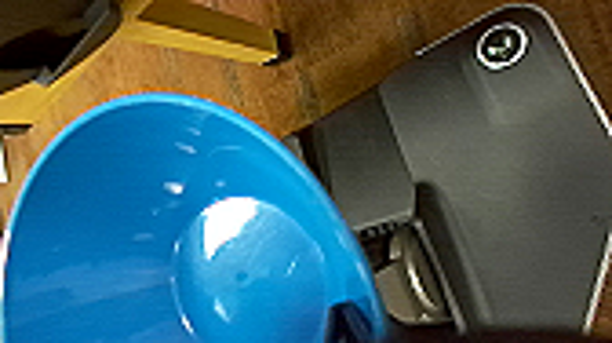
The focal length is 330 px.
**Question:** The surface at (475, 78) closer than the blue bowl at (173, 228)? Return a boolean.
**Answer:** false

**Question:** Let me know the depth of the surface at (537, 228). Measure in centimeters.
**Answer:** Around 40.0 cm.

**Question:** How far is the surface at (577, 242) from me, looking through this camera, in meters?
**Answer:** The camera is 0.377 m from the surface at (577, 242).

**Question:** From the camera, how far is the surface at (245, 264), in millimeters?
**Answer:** About 175 mm from the camera.

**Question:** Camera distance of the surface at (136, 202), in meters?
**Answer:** The depth is 0.175 m.

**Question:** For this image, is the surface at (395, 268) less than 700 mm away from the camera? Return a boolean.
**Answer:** true

